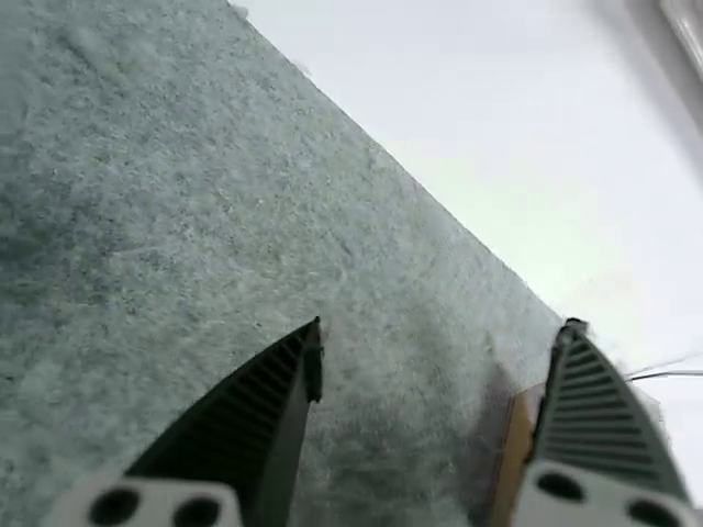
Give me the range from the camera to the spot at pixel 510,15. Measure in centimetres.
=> 39.9
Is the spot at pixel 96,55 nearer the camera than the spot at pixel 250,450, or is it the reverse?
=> spot at pixel 250,450
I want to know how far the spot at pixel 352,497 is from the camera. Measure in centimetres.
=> 23.7
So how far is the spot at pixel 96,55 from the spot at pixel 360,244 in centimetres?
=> 20.0
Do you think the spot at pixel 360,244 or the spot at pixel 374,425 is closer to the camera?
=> spot at pixel 374,425
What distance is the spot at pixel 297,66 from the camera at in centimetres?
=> 43.5
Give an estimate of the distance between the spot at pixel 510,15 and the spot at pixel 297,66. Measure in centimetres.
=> 18.0
